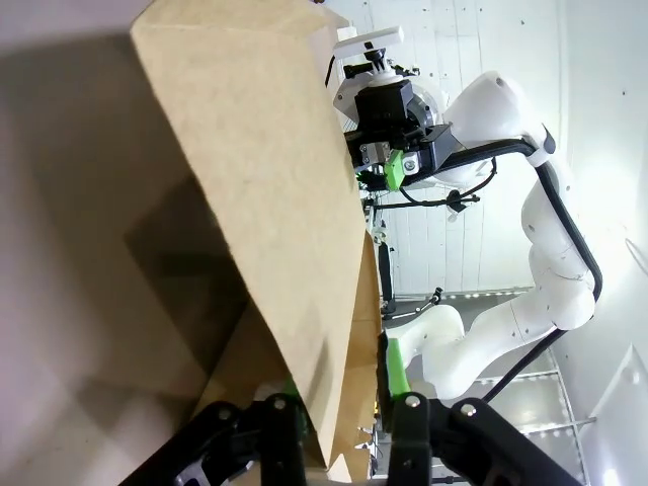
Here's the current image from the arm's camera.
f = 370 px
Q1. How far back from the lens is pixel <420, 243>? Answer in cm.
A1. ~366.9 cm

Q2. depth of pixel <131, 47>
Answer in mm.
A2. ~149 mm

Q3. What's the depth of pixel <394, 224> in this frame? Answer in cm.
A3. ~359.2 cm

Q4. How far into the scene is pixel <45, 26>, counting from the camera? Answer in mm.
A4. ~94 mm

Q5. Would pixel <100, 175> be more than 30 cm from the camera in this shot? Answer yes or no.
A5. no

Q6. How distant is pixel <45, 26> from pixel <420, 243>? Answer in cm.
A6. ~373.8 cm

